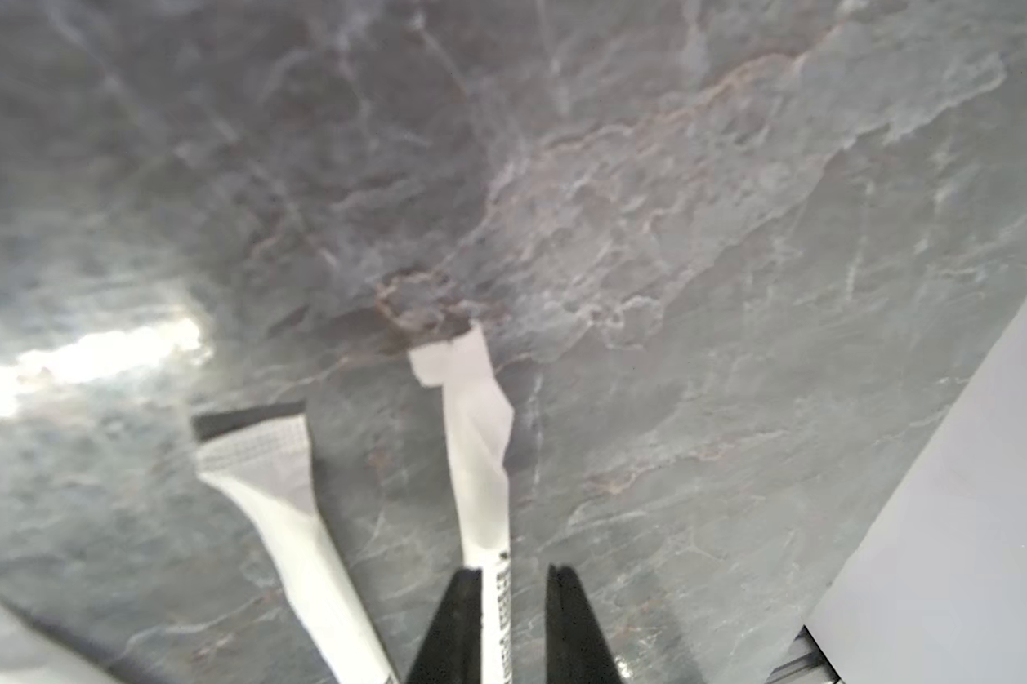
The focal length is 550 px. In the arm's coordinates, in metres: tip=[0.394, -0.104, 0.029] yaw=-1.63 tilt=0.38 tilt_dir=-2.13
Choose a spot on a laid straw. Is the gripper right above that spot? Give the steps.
Laid straw: at (477, 460)
Going straight down, the gripper lands at: (491, 539)
Offset right in the picture ≈ -0.001 m
Offset up in the picture ≈ 0.022 m
Picture right, in the arm's axes = (cos(yaw), sin(yaw)) = (cos(-1.63), sin(-1.63)) = (-0.059, -0.998)
Picture up, in the arm's axes = (-sin(yaw), cos(yaw)) = (0.998, -0.059)
Move = offset right * picture right + offset up * picture up = -0.001 * (-0.059, -0.998) + 0.022 * (0.998, -0.059) = (0.022, 0.000) m
New position = tip + move = (0.394, -0.104) + (0.022, 0.000) = (0.416, -0.104) m
Distance to move = sqrt(0.022^2 + 0.000^2) = 0.022 m
Lined up (within 0.02 m)? 0.022 >= 0.02, so no
